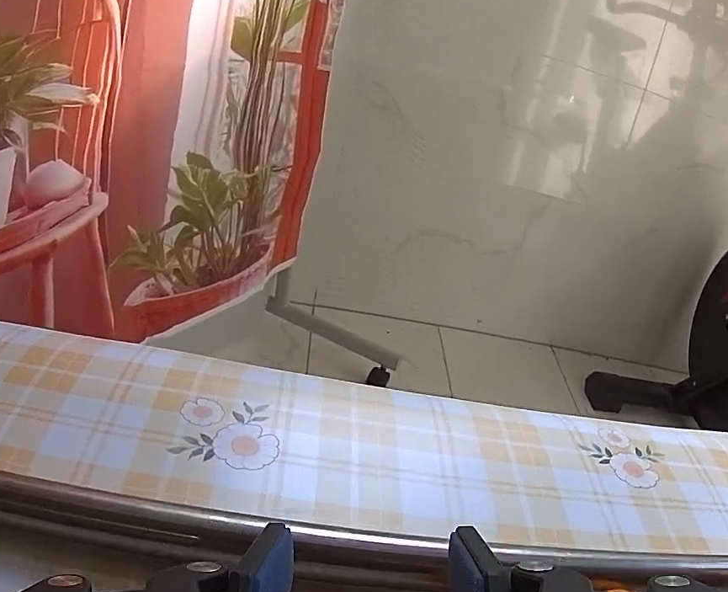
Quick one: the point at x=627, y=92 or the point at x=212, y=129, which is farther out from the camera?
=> The point at x=627, y=92.
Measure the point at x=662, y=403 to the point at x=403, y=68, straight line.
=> 95.0 cm.
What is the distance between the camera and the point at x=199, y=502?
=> 30.6 cm.
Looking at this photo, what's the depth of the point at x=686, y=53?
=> 118.6 cm.
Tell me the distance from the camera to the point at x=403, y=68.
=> 120.1 cm.
